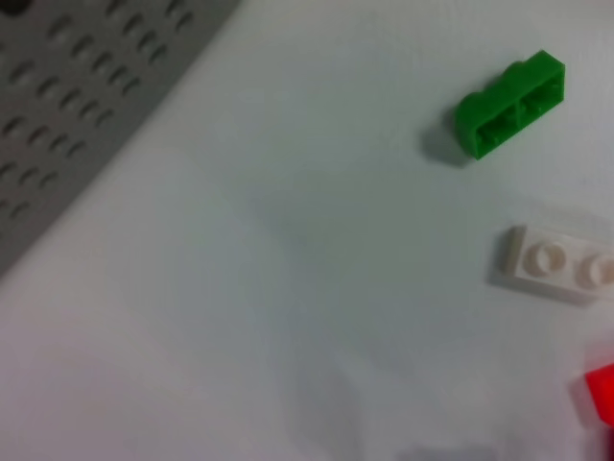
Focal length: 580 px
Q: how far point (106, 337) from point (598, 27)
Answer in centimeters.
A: 17.8 cm
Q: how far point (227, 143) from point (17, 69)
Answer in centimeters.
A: 8.6 cm
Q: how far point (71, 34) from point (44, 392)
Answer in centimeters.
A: 12.0 cm
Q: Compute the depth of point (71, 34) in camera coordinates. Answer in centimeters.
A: 10.3 cm
